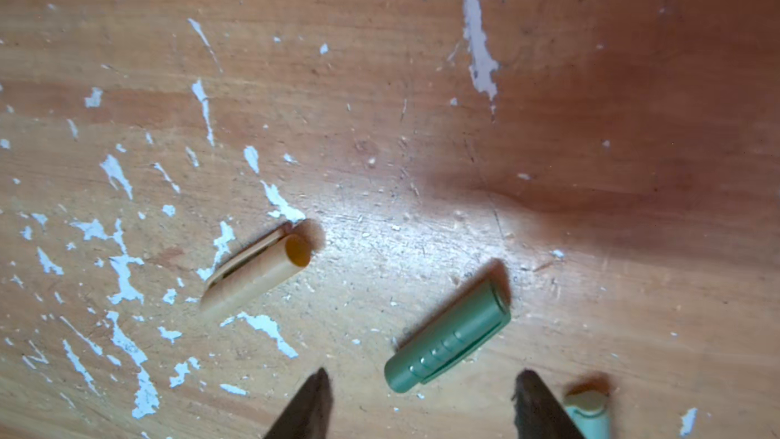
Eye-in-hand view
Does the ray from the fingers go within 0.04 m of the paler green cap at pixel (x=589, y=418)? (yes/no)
no
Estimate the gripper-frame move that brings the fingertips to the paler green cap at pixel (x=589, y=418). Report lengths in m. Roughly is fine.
0.06 m to the right, 0.04 m down and 0.02 m forward.
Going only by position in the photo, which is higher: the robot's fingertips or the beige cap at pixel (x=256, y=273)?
The beige cap at pixel (x=256, y=273).
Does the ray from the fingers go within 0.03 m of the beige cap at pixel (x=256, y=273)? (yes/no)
no
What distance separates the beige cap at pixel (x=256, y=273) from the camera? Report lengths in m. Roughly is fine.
Approximately 0.14 m.
